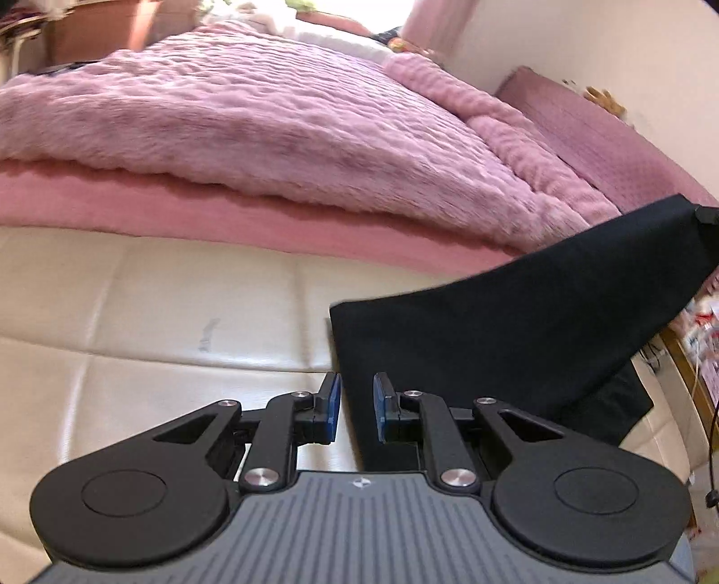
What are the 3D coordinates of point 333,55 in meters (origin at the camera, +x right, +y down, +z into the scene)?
(-0.150, -1.280, 1.414)

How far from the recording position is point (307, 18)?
5.439ft

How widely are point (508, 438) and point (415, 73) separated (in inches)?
70.49

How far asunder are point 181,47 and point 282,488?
4.758 feet

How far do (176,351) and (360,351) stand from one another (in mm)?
163

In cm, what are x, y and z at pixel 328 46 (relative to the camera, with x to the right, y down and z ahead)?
(-19.9, -152.9, 158.6)

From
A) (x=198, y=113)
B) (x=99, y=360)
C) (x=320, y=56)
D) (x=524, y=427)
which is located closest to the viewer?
(x=524, y=427)

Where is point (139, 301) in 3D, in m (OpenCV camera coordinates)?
(-0.213, 0.002, 0.269)

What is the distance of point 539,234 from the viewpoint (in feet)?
1.83

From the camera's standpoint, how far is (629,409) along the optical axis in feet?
1.21

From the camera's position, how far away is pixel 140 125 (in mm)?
306

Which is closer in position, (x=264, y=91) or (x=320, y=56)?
(x=264, y=91)

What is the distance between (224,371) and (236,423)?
193 millimetres

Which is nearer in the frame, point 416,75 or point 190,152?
point 190,152

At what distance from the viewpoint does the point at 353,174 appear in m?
0.42

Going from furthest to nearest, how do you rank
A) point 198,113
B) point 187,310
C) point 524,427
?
point 198,113 > point 187,310 > point 524,427

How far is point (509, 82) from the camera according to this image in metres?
1.92

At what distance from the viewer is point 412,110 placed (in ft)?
3.10

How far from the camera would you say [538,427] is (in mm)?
76

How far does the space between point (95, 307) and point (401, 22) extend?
2.53 meters

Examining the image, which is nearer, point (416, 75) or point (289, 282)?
point (289, 282)

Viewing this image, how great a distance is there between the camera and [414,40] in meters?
1.69

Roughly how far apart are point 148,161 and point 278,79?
0.52 meters
